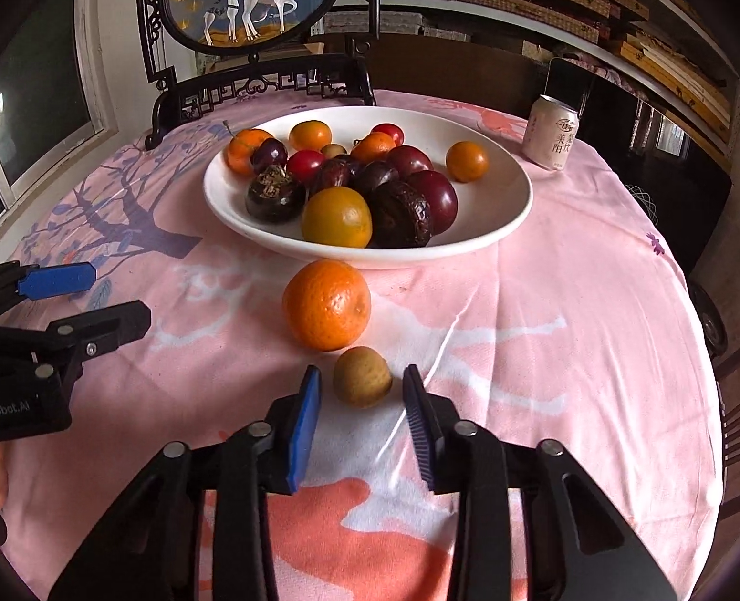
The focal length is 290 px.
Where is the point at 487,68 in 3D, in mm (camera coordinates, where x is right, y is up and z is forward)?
(413, 801, 722)

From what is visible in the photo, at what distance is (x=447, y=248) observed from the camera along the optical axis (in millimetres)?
133

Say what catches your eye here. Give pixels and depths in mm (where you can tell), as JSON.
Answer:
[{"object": "white bowl", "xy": [501, 212]}, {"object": "dark carved stand", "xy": [253, 91], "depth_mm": 374}, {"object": "pink cloth", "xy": [535, 298], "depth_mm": 160}, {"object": "pale can", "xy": [554, 139], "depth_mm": 261}, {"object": "longan", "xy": [363, 377], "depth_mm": 110}]

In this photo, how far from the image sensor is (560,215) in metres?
0.22

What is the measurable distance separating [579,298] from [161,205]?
35.2 cm

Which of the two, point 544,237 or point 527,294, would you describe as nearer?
point 527,294

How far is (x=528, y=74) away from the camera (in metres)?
0.67

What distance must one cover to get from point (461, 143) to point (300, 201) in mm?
143

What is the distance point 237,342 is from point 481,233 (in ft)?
0.49

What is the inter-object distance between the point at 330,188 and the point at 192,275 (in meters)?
0.10

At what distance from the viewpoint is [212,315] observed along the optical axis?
14.6 centimetres

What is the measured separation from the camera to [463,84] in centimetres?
80.0

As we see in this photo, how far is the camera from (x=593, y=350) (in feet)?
0.45

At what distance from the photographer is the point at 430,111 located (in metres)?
0.40

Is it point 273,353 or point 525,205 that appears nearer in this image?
point 273,353

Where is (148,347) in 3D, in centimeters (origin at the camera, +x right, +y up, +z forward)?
(-12.5, -2.7, 13.1)

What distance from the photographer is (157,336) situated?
5.34 inches

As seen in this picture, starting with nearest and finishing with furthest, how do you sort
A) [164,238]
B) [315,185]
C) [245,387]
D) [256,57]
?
[245,387]
[315,185]
[164,238]
[256,57]
